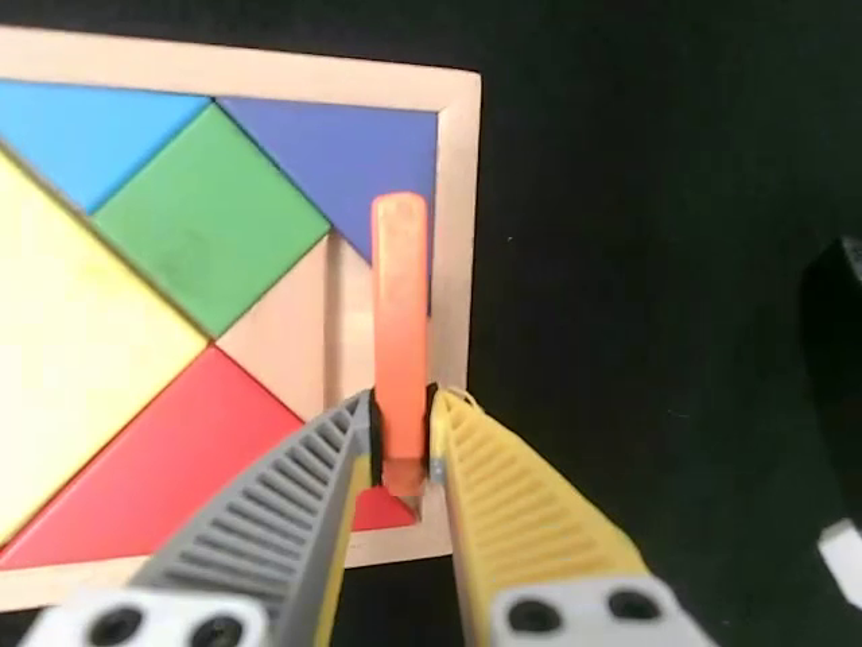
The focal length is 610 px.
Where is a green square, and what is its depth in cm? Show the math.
Pixel: (210, 221)
Edges: (151, 280), (272, 165)
Span in the image = √((272 - 151)² + (280 - 165)²) = 167 px
Actual span ≈ 3.7 cm
Depth = focal length · actual span / span in the image = 610 · 3.7 / 167 = 13.5 cm
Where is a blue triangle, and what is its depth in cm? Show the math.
Pixel: (85, 138)
Edges: (95, 210), (104, 87)
Span in the image = √((104 - 95)² + (210 - 87)²) = 123 px
Actual span ≈ 2.5 cm
Depth = focal length · actual span / span in the image = 610 · 2.5 / 123 = 12.4 cm
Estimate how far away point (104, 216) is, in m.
0.13
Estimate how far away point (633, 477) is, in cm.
18.3
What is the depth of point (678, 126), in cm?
16.8
